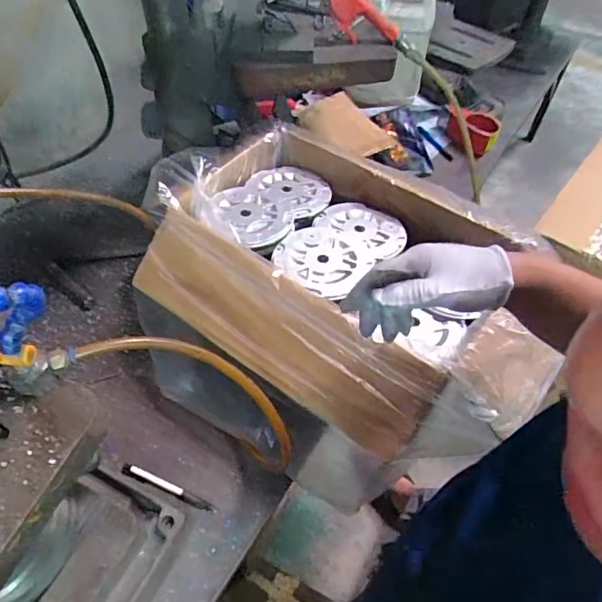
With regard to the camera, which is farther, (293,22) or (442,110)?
(442,110)

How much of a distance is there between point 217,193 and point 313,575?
962mm

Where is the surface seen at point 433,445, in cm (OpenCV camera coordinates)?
(15.1, 16.5, 57.4)

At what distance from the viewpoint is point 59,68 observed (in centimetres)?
110.8

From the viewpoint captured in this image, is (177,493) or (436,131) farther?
(436,131)

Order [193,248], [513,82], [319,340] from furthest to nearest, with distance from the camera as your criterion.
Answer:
[513,82], [193,248], [319,340]

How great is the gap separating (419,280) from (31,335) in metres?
0.675

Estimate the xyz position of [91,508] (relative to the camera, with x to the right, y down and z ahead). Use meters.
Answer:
(-0.252, 0.249, 0.593)

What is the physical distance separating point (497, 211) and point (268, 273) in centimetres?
164.1

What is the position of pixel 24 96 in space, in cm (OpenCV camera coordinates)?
(-64.6, -47.7, 115.3)

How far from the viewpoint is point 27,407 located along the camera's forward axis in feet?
1.318

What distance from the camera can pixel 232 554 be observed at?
628 millimetres

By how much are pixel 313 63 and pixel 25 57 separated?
72.1 centimetres

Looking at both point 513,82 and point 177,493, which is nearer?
point 177,493

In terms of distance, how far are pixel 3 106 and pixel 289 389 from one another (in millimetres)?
1046

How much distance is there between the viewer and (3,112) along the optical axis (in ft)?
3.870

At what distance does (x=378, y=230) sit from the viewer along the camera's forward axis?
29.35 inches

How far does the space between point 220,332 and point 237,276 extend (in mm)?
77

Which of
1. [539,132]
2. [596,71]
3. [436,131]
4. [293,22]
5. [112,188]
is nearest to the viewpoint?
[293,22]

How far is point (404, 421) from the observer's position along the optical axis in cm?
56.9

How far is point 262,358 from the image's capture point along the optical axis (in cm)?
62.5

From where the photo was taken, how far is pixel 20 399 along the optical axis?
0.407 metres

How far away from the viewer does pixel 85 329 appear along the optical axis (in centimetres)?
83.1
